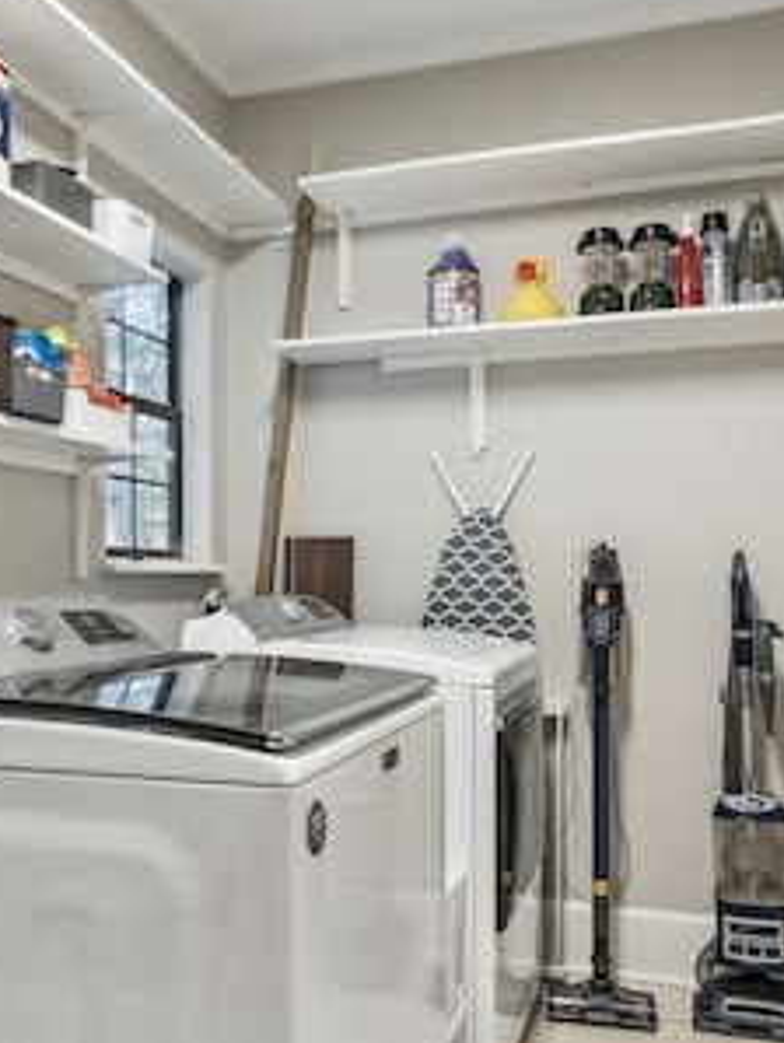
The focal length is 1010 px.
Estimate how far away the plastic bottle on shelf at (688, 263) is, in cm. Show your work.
Endpoints: (685, 230), (691, 307)
Real size ~ 21.7 cm
Size in pixels = sqrt((691 - 685)**2 + (307 - 230)**2) = 77 px
Depth = focal length * real size / size in pixels = 1010 * 21.7 / 77 = 284.6 cm
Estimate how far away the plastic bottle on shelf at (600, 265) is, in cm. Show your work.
Endpoints: (600, 226), (601, 315)
Real size ~ 26.3 cm
Size in pixels = sqrt((601 - 600)**2 + (315 - 226)**2) = 89 px
Depth = focal length * real size / size in pixels = 1010 * 26.3 / 89 = 298.5 cm
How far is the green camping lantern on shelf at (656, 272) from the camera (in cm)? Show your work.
Endpoints: (654, 222), (654, 310)
Real size ~ 25.7 cm
Size in pixels = 310 - 222 = 88 px
Depth = focal length * real size / size in pixels = 1010 * 25.7 / 88 = 295.0 cm
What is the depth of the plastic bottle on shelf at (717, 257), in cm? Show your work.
Endpoints: (714, 210), (717, 305)
Real size ~ 26.6 cm
Size in pixels = sqrt((717 - 714)**2 + (305 - 210)**2) = 95 px
Depth = focal length * real size / size in pixels = 1010 * 26.6 / 95 = 282.8 cm
